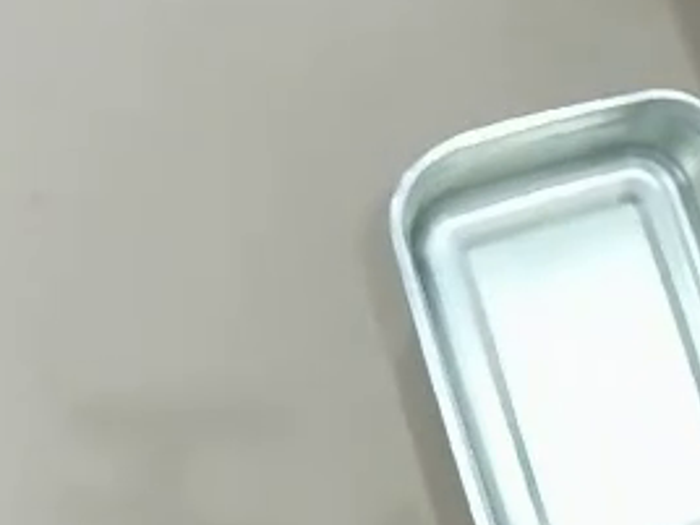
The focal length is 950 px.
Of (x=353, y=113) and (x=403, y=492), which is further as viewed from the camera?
(x=353, y=113)

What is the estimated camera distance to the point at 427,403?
0.360m

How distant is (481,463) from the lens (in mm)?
350

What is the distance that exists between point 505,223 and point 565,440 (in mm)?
88

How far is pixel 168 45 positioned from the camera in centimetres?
39.4

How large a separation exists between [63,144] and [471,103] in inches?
6.71

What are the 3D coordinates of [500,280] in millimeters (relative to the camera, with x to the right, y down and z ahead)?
(58, 7, 365)

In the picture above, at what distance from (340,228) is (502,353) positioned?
80mm

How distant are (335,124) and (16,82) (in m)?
0.143

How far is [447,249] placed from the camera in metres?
0.369

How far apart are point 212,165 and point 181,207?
21 millimetres

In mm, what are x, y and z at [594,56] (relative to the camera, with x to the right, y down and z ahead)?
(99, -87, 380)

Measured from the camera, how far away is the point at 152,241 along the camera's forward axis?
379mm

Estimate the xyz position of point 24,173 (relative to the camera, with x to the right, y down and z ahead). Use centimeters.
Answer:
(-13.9, -4.0, 38.9)

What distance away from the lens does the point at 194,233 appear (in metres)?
0.378

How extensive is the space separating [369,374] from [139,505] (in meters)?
0.105

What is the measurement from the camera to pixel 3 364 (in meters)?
0.374

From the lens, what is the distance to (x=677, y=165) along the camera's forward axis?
0.365m

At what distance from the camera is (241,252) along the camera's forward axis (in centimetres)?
37.5
